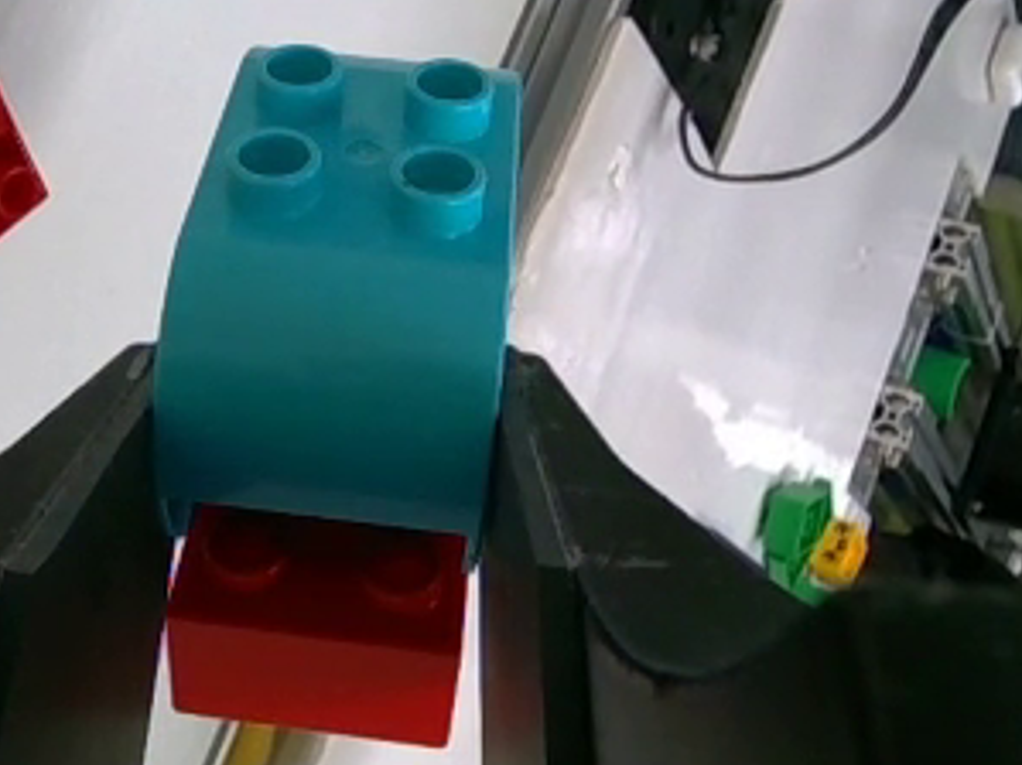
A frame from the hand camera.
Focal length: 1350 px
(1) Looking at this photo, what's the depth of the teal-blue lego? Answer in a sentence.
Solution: It's 0.124 m away.
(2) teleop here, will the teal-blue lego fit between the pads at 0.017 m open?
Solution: No.
